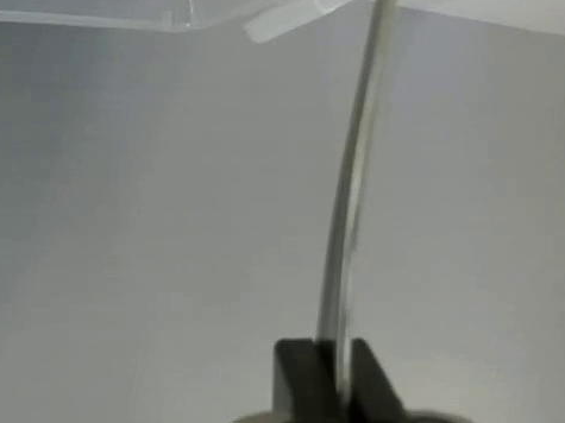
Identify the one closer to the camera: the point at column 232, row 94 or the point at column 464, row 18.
point at column 232, row 94
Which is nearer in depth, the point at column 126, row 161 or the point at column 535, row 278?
point at column 126, row 161
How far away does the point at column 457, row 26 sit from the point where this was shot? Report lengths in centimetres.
113.3
